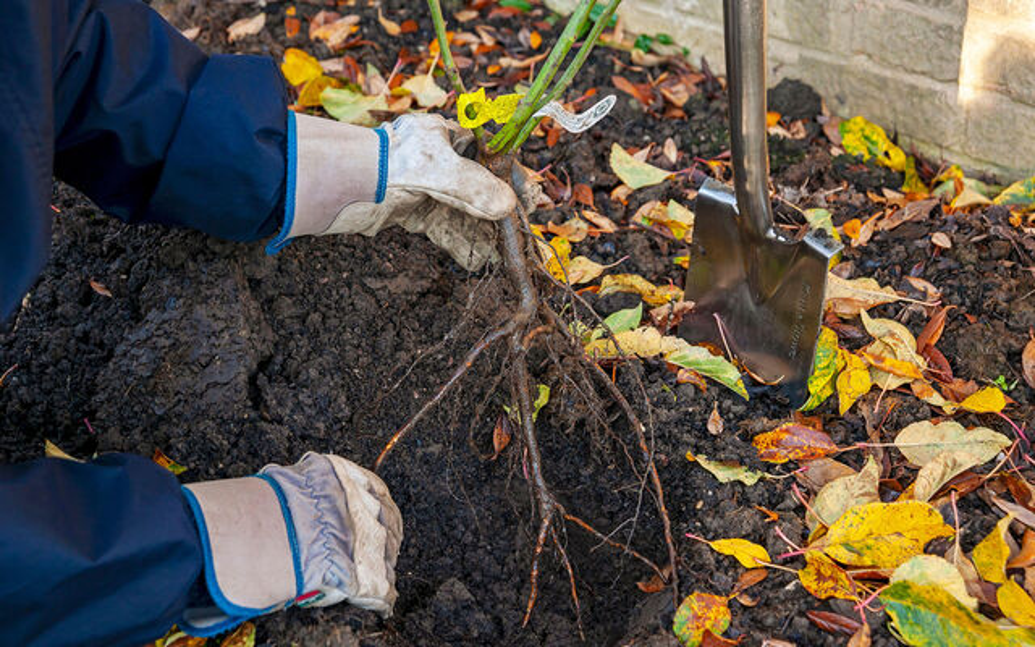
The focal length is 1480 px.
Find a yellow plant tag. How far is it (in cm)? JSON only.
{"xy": [485, 109], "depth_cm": 111.0}
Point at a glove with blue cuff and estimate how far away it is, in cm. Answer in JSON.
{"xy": [392, 185], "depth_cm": 116.6}
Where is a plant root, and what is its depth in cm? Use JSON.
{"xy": [519, 382], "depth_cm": 116.8}
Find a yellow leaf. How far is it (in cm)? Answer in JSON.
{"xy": [883, 534], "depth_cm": 109.7}
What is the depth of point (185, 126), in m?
1.10
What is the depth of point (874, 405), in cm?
122.8
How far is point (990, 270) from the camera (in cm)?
131.7
